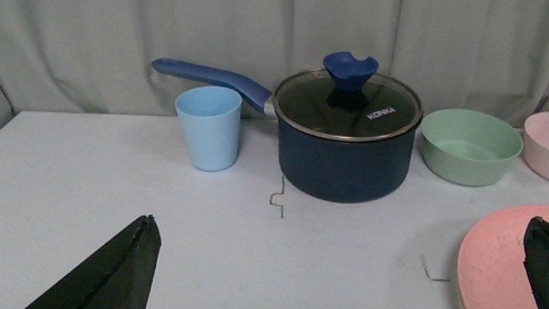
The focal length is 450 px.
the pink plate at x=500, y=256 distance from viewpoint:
41.5 cm.
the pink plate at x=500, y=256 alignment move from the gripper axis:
18.5 cm right; 24.4 cm down.
